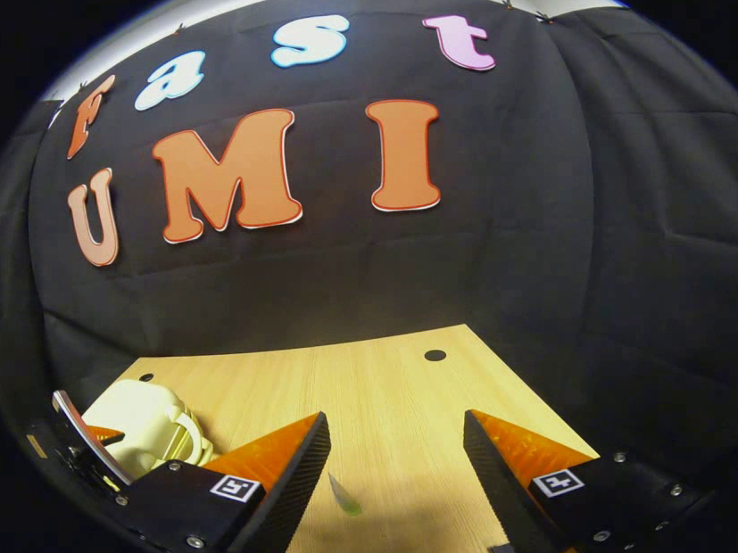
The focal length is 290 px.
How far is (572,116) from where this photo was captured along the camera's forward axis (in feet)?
1.616

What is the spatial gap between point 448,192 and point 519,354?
0.625 metres

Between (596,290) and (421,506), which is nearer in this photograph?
(421,506)

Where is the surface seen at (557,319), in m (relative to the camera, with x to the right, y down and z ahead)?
(0.547, 0.137, 0.701)

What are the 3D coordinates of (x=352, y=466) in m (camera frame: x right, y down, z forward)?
(-0.032, 0.329, 0.353)

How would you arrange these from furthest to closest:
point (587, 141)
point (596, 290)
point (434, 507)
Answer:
point (596, 290) > point (587, 141) > point (434, 507)

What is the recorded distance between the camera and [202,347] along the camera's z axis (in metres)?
0.733

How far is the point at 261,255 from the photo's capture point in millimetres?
648

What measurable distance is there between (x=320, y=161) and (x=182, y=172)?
1.107 ft

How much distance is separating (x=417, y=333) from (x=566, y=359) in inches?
19.06

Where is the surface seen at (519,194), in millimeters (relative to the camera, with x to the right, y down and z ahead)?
(394, -251, 660)

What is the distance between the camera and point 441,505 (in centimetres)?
25.5

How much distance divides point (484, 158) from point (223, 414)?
89.7 cm

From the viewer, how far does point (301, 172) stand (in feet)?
1.911

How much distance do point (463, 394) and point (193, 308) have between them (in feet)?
2.338

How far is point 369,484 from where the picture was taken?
0.311 m

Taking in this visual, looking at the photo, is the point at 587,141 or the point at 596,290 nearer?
the point at 587,141

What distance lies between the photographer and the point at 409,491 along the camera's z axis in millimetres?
290

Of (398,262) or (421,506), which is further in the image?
(398,262)

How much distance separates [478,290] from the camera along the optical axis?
0.764 m

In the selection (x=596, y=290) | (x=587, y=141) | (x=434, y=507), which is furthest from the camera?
(x=596, y=290)

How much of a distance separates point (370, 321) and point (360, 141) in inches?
20.16

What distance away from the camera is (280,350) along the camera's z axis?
0.767 m
